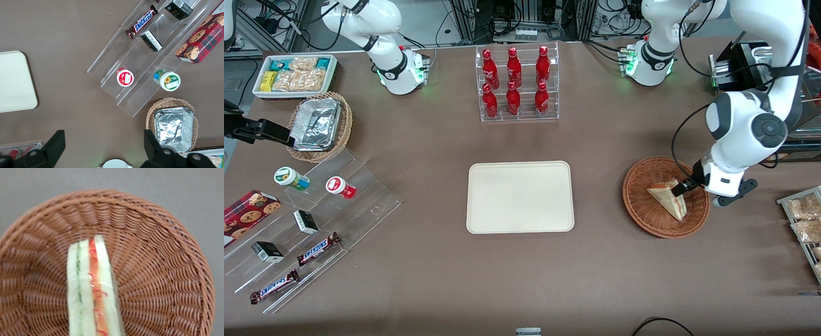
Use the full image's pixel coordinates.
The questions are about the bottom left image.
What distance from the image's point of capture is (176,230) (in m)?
0.26

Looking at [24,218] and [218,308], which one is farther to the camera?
[218,308]

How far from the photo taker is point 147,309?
0.30m

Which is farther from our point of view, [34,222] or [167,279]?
[167,279]

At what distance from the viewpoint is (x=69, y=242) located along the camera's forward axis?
0.956ft

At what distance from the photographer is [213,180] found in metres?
0.31

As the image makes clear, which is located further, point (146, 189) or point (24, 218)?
point (146, 189)

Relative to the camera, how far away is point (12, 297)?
0.28m

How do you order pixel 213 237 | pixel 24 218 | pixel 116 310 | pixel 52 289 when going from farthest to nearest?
pixel 213 237
pixel 52 289
pixel 24 218
pixel 116 310

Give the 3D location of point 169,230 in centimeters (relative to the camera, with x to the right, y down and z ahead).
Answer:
(6.7, -2.4, 25.1)

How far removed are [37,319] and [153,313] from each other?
169 millimetres

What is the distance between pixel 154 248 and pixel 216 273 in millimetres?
105

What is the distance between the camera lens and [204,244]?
31.4 centimetres

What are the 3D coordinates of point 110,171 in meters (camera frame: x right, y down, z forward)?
(-0.002, -0.112, 0.304)

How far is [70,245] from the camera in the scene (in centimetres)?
27.7

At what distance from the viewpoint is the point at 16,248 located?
0.26m

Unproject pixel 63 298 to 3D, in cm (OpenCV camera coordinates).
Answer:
(-7.0, 6.6, 29.3)

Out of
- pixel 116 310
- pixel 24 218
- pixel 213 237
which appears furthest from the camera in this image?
pixel 213 237

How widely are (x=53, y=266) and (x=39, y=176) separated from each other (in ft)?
0.41

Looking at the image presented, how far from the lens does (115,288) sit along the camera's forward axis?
23.4 cm

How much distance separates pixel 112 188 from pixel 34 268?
15.7 cm

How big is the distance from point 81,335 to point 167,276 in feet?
0.53

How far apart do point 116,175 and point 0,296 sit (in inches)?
8.91
